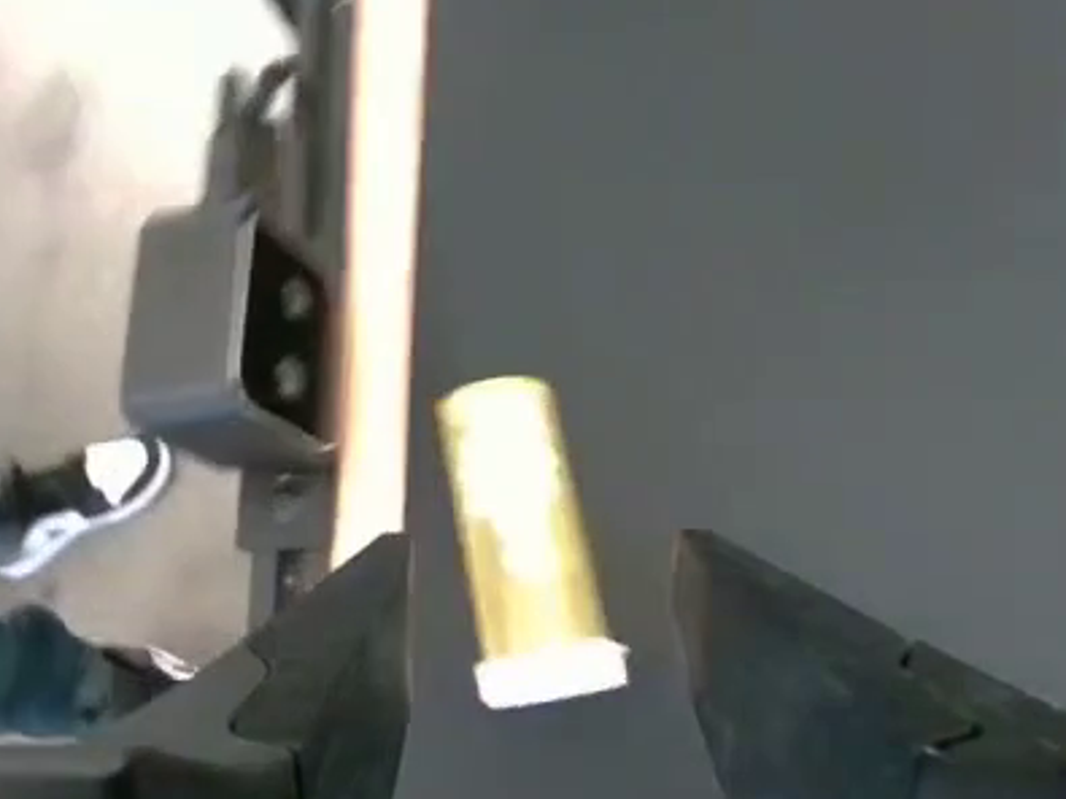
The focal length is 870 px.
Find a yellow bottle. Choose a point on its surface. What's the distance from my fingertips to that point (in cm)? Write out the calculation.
Where the fingertips would meet: at (542, 562), depth: about 10.9 cm
Yellow bottle: at (519, 533), depth: about 16.4 cm
Ahead = object depth - fingertip depth = 16.4 - 10.9 = 5.5 cm
Right of the fingertips: about 0.1 cm
Down from the fingertips: about 0.4 cm
Distance = sqrt(ahead^2 + right^2 + down^2) = sqrt(5.5^2 + 0.1^2 + 0.4^2) = 5.5 cm
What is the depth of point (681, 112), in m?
0.207
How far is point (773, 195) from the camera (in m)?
0.196
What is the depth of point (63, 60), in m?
1.376
